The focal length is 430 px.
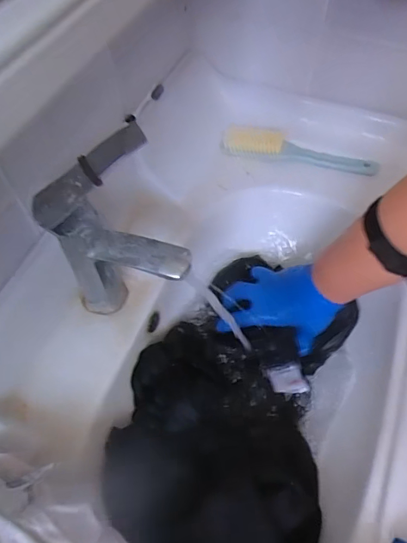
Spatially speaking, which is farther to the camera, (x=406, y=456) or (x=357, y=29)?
(x=357, y=29)

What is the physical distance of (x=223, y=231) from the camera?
0.66m

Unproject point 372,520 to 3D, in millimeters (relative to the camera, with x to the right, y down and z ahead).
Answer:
(165, 243, 415)

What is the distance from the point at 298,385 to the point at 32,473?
0.33 metres

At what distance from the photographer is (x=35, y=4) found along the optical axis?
196mm

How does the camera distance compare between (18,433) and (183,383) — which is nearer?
(18,433)

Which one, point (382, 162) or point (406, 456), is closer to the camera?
point (406, 456)

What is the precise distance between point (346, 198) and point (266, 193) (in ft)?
0.40

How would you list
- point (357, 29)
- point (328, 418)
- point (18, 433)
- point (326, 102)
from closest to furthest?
point (18, 433)
point (328, 418)
point (357, 29)
point (326, 102)

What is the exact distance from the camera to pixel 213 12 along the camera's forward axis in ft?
2.23

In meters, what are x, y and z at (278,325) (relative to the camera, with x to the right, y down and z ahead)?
(0.100, 0.072, 0.570)

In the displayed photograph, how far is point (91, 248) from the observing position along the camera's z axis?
41.7cm

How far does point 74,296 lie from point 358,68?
0.53 m

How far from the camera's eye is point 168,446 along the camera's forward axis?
1.642 ft

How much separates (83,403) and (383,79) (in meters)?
0.61

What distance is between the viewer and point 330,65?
655 mm

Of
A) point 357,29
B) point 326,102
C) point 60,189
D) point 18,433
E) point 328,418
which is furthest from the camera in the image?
point 326,102

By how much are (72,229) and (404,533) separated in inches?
16.30

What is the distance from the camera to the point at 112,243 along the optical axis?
1.376ft

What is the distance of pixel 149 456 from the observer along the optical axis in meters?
0.49

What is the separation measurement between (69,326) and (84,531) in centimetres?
22.9

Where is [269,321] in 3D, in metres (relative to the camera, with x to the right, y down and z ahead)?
(0.089, 0.067, 0.571)

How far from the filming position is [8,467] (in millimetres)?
389
